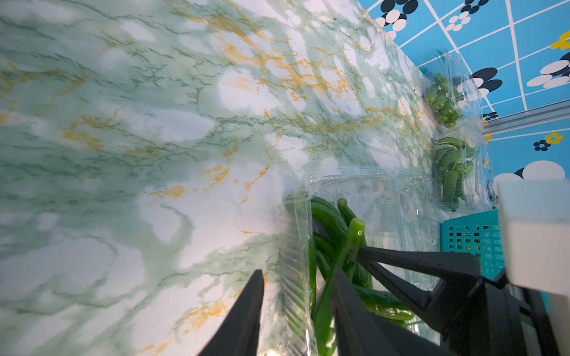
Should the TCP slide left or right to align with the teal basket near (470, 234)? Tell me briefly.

Right, as far as I can tell.

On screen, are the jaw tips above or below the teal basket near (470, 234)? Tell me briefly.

The jaw tips appear below the teal basket near (470, 234) in the 2D image.

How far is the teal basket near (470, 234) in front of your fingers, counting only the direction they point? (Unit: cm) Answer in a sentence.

That'd be 20.2 cm.

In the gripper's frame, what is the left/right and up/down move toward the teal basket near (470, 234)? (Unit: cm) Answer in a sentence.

The gripper should go 31.0 cm right and 17.1 cm down.

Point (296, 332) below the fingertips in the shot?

Yes.

